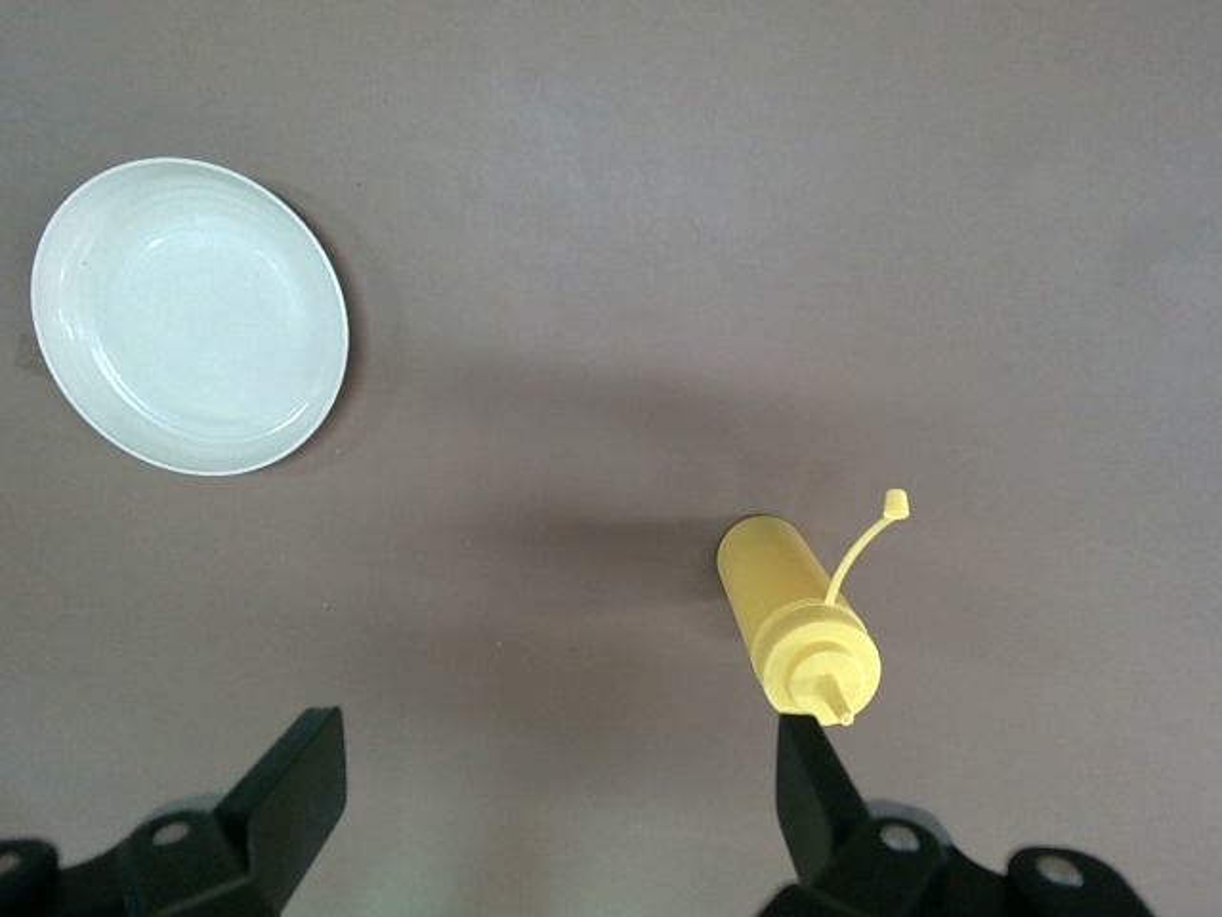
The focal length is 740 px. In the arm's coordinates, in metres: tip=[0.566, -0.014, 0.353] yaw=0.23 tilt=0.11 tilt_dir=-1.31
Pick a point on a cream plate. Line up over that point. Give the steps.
Cream plate: pixel (193, 319)
Where the gripper would land: (592, 431)
Offset right in the picture ≈ -0.261 m
Offset up in the picture ≈ 0.082 m
Picture right, in the arm's axes = (cos(yaw), sin(yaw)) = (cos(0.23), sin(0.23)) = (0.974, 0.228)
Picture up, in the arm's axes = (-sin(yaw), cos(yaw)) = (-0.228, 0.974)
Move = offset right × picture right + offset up × picture up = -0.261 × (0.974, 0.228) + 0.082 × (-0.228, 0.974) = (-0.273, 0.020) m
Target = tip + move = (0.566, -0.014) + (-0.273, 0.020) = (0.293, 0.006) m
Distance to move = √((-0.273)² + 0.020²) = 0.274 m
Lined up before moving (within 0.02 m)? 0.274 ≥ 0.02, so no
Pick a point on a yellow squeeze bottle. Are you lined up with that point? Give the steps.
Yellow squeeze bottle: pixel (816, 663)
Where the gripper would land: (592, 431)
Offset right in the picture ≈ 0.113 m
Offset up in the picture ≈ -0.090 m
Picture right, in the arm's axes = (cos(yaw), sin(yaw)) = (cos(0.23), sin(0.23)) = (0.974, 0.228)
Picture up, in the arm's axes = (-sin(yaw), cos(yaw)) = (-0.228, 0.974)
Move = offset right × picture right + offset up × picture up = 0.113 × (0.974, 0.228) + (-0.090) × (-0.228, 0.974) = (0.131, -0.062) m
Target = tip + move = (0.566, -0.014) + (0.131, -0.062) = (0.697, -0.076) m
Distance to move = √(0.131² + (-0.062)²) = 0.145 m
Lined up (within 0.02 m)? 0.145 ≥ 0.02, so no
